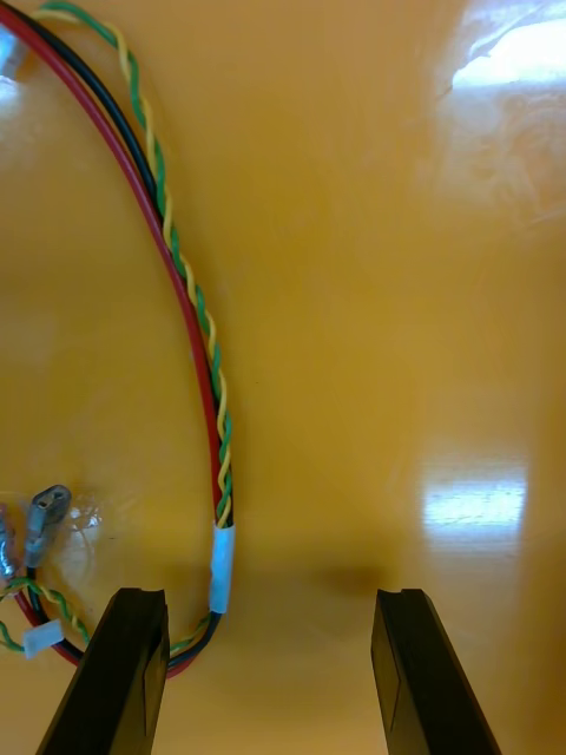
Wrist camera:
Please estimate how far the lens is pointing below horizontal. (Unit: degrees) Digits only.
67
